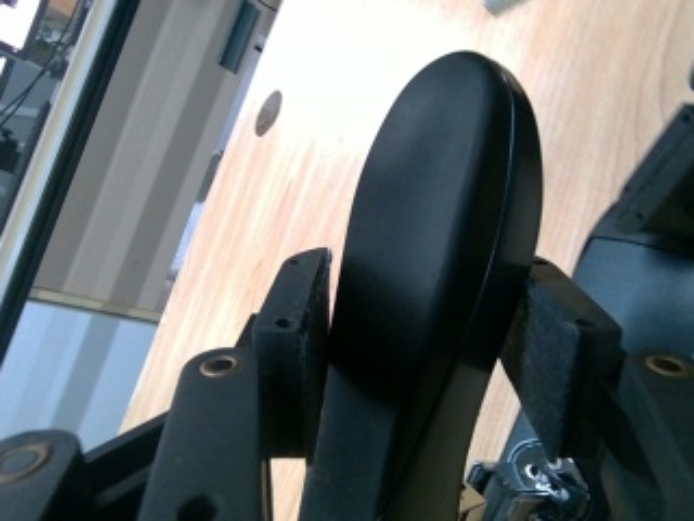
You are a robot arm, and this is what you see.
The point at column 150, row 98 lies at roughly 134.3 cm from the camera.
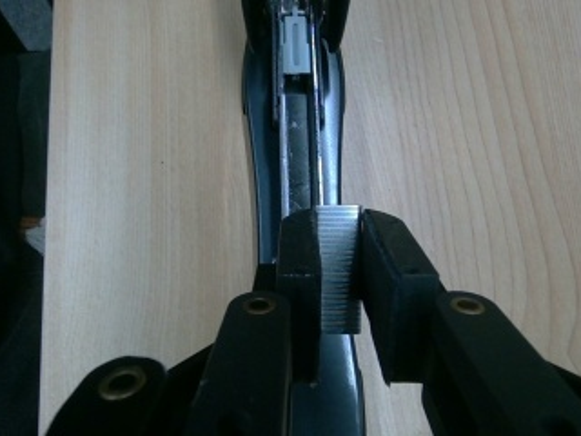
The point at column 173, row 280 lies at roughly 19.2 cm from the camera.
